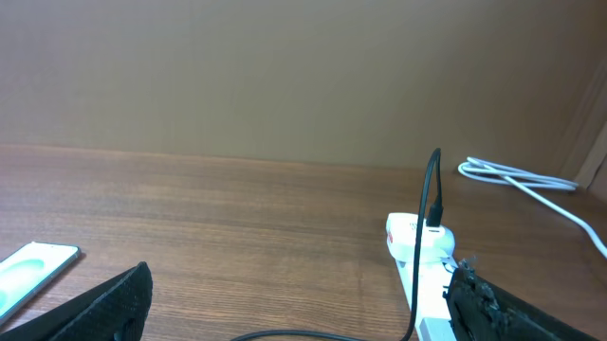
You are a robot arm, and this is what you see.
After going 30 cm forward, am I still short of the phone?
No
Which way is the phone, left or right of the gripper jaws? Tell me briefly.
The lateral correction needed for the phone is to the left.
